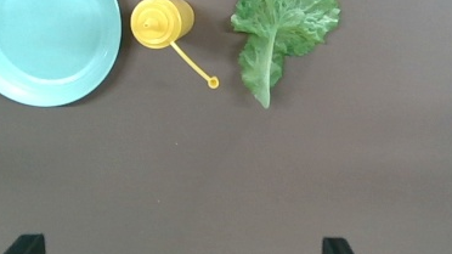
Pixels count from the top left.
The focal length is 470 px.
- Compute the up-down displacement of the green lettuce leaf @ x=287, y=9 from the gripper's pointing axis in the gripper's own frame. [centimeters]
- Up: 9.4 cm
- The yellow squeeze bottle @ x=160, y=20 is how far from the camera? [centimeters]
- About 42.8 cm
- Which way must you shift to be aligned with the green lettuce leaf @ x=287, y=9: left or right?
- Right
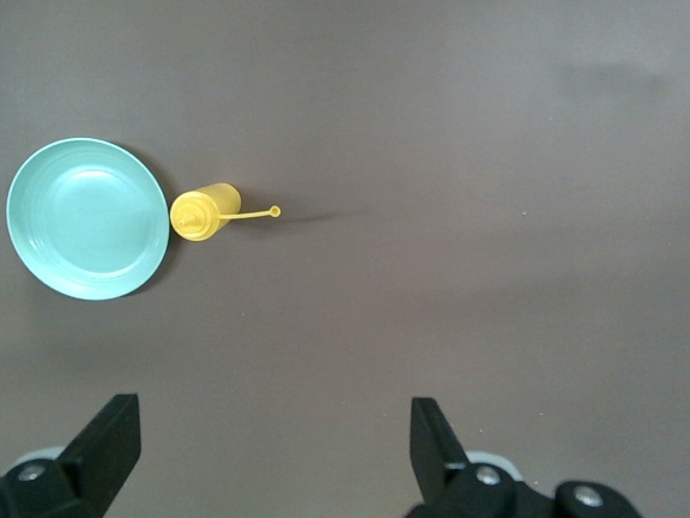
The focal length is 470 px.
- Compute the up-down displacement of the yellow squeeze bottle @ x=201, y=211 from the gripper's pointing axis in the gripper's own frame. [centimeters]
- Up: 5.3 cm
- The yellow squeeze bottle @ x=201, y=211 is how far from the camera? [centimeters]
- About 43.0 cm
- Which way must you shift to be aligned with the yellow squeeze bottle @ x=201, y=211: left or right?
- Left
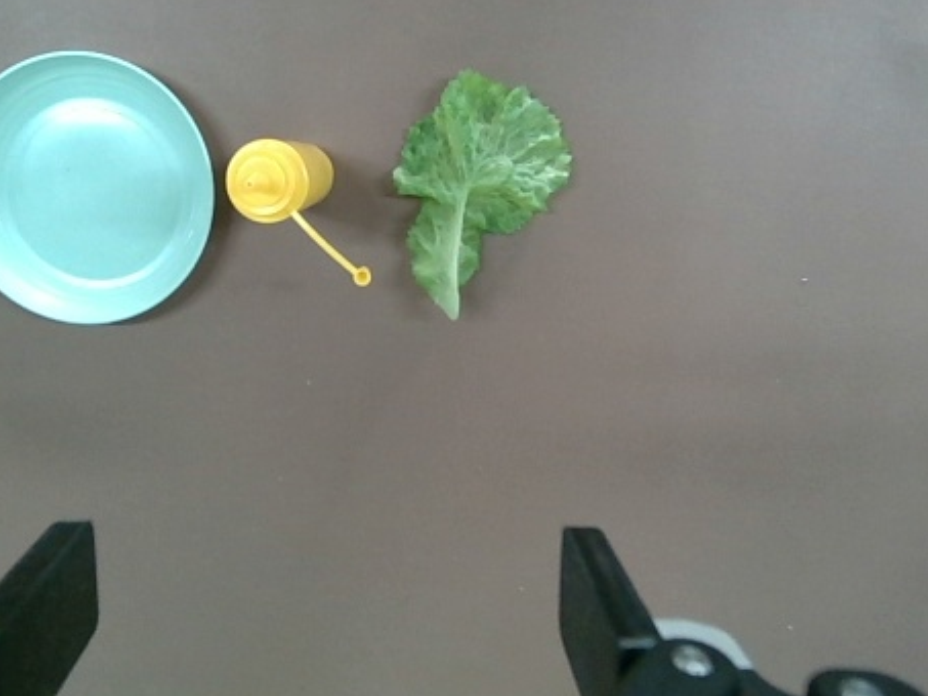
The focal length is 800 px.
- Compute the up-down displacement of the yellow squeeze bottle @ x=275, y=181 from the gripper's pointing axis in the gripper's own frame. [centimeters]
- Up: 6.9 cm
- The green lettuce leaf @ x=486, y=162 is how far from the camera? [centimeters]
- About 56.4 cm
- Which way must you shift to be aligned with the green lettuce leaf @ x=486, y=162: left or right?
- Right
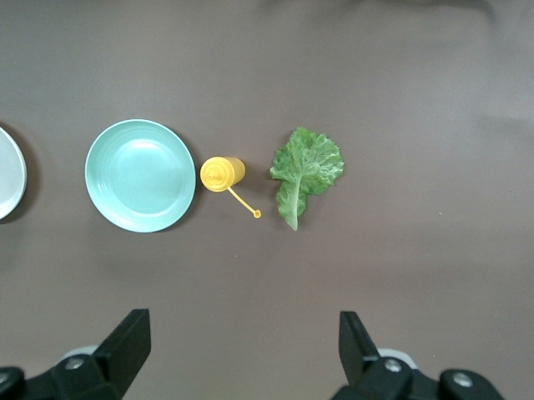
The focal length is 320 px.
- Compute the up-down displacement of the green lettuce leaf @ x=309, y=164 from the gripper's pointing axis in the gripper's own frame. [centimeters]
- Up: 7.7 cm
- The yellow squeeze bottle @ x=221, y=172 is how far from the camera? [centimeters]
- About 43.1 cm
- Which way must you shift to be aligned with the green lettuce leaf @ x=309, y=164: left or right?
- Right
